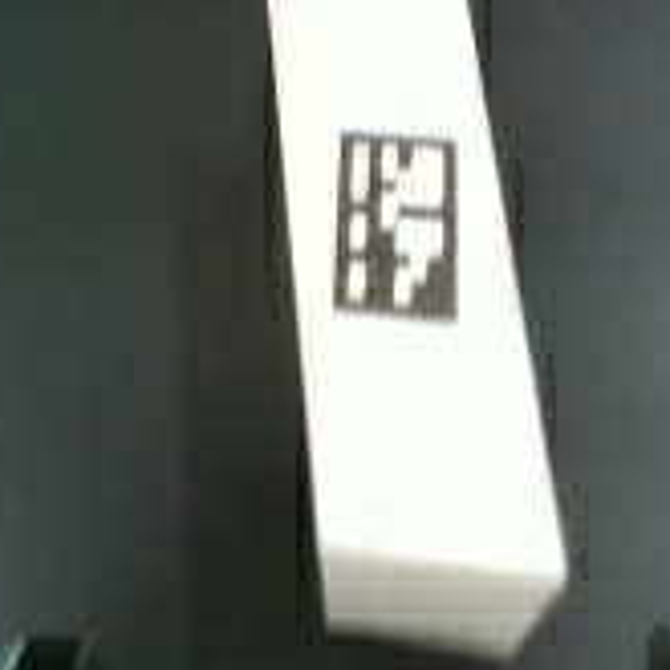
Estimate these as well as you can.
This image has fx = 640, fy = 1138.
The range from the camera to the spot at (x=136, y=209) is 14.6 cm.
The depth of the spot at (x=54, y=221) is 14.6 cm.
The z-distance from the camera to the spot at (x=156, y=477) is 13.1 cm.
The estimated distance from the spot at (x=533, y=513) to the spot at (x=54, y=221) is 11.0 cm.
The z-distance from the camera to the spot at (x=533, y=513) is 9.2 cm.
